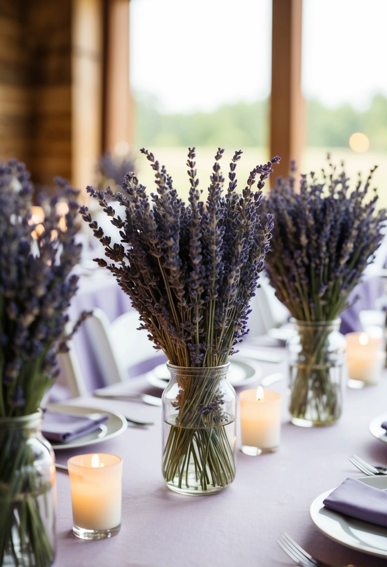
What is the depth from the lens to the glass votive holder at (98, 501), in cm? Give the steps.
Edge pixels: (95, 453), (95, 540)
Real span across the view ≈ 10.9 cm
Apparent span = 540 - 453 = 87 px
Focal length ≈ 660 px
Depth = focal length × real span / apparent span = 660 × 10.9 / 87 = 82.7 cm
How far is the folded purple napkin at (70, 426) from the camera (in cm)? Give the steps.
Edge pixels: (43, 415), (106, 419)
Real span across the view ≈ 11.5 cm
Apparent span = √((106 - 43)² + (419 - 415)²) = 63 px
Depth = focal length × real span / apparent span = 660 × 11.5 / 63 = 120.5 cm
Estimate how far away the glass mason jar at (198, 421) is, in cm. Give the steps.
Edge pixels: (198, 368), (198, 495)
Real span across the view ≈ 18.4 cm
Apparent span = 495 - 368 = 127 px
Depth = focal length × real span / apparent span = 660 × 18.4 / 127 = 95.6 cm
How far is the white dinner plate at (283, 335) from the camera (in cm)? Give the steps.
Edge pixels: (294, 327), (278, 343)
Real span across the view ≈ 6.9 cm
Apparent span = √((294 - 278)² + (343 - 327)²) = 23 px
Depth = focal length × real span / apparent span = 660 × 6.9 / 23 = 198.0 cm
